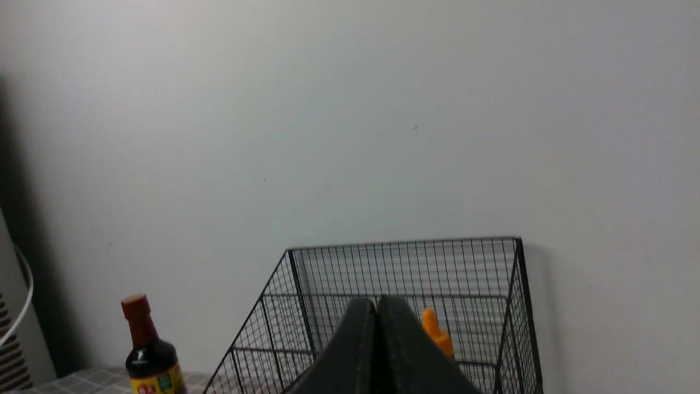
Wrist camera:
Please estimate how far the point at (619, 164) lies from the pale wall at (350, 109).
Answer: Roughly 30.7 cm
